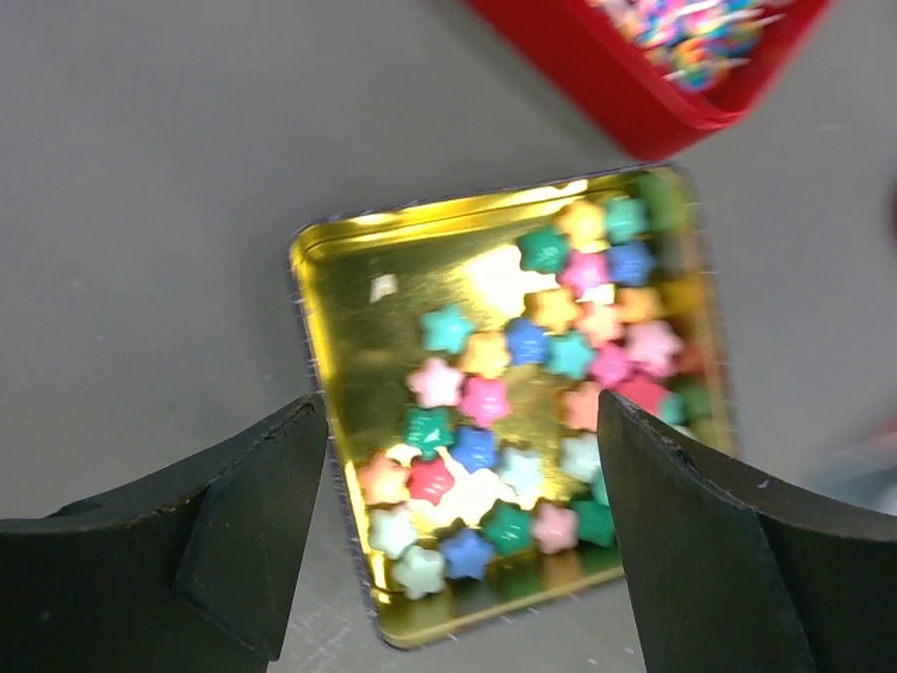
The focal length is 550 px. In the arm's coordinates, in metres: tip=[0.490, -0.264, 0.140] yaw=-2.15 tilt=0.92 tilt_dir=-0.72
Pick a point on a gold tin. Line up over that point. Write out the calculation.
Gold tin: pixel (374, 269)
Going straight down, the gripper lands at: (421, 388)
Gap right in the image: about -0.021 m
Gap up in the image: about 0.054 m
Image right, in the arm's axes = (cos(yaw), sin(yaw)) = (cos(-2.15), sin(-2.15)) = (-0.547, -0.837)
Image up, in the arm's axes = (-sin(yaw), cos(yaw)) = (0.837, -0.547)
Move = gap right * image right + gap up * image up = -0.021 * (-0.547, -0.837) + 0.054 * (0.837, -0.547) = (0.057, -0.012) m
Goal = tip + move = (0.490, -0.264) + (0.057, -0.012) = (0.547, -0.276) m
Length of the move = sqrt(0.057^2 + (-0.012)^2) = 0.058 m
Already lined up (within 0.02 m)? 0.058 >= 0.02, so no
